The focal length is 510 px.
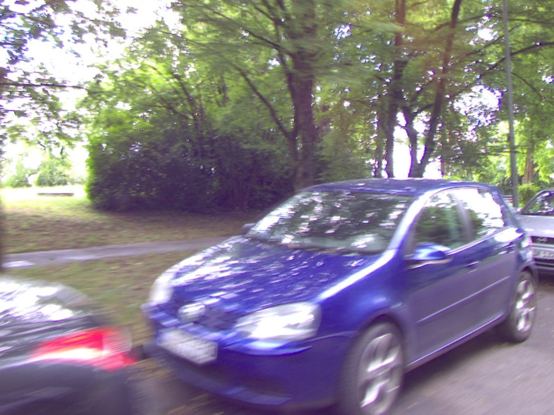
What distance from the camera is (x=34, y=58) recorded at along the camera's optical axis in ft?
48.1

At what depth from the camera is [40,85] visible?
44.2 ft

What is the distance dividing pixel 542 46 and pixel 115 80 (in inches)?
511

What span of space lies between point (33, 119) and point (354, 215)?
47.8 ft

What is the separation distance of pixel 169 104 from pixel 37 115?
16.1ft

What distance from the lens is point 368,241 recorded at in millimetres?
5292

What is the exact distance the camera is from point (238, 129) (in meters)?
18.7

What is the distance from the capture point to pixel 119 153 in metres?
16.9

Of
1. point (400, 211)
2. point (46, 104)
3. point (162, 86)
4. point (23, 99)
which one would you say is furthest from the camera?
point (162, 86)

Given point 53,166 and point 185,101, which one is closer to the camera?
point 185,101

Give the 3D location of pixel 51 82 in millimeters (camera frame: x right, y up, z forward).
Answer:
(-6290, 3360, 13434)

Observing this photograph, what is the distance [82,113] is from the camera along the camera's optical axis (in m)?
15.9

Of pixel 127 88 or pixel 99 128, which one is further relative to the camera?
pixel 127 88

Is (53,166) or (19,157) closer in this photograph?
(19,157)

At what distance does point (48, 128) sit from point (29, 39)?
12.0 meters

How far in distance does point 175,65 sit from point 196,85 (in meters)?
6.30

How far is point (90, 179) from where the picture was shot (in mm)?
16728

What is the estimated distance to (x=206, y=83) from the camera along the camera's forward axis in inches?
774

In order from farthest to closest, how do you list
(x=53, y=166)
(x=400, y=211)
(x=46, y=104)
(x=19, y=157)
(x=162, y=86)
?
(x=53, y=166)
(x=19, y=157)
(x=162, y=86)
(x=46, y=104)
(x=400, y=211)

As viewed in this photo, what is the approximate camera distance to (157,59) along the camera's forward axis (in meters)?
7.04

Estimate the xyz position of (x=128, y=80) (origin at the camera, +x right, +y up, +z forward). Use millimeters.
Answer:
(-5458, 4480, 18003)

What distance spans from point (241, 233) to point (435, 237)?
174cm

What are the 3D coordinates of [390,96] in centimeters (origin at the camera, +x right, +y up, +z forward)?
(258, 248, 1215)
